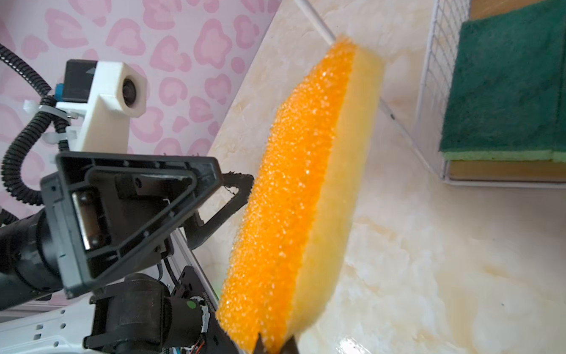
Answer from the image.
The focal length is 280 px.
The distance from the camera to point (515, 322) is 0.20 m.
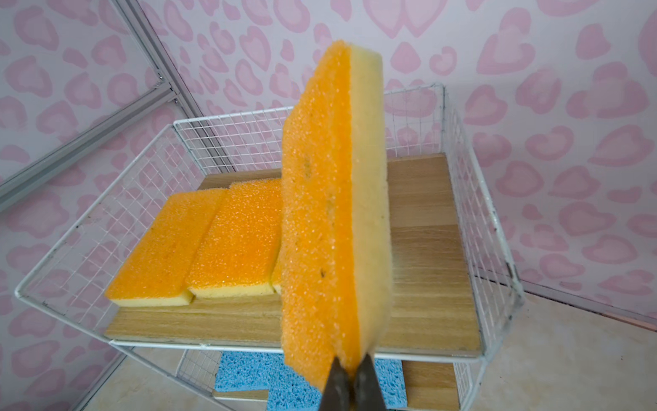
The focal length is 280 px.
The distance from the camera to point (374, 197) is 0.09 m.
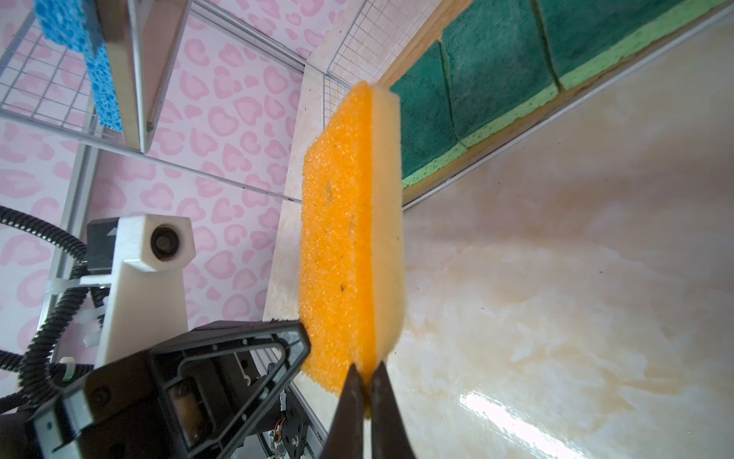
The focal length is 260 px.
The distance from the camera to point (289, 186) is 0.67 m.
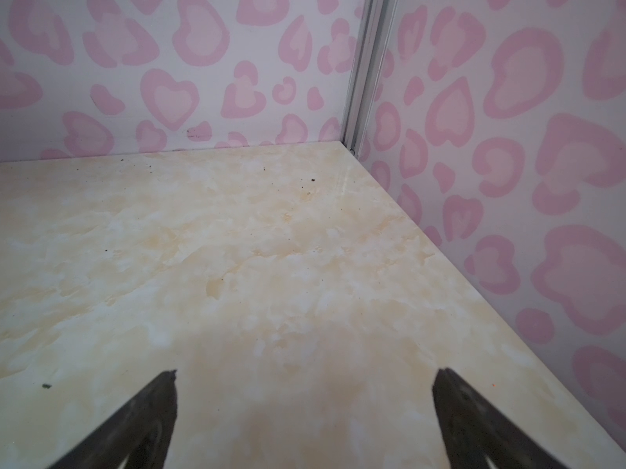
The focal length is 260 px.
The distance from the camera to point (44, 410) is 0.15 m.
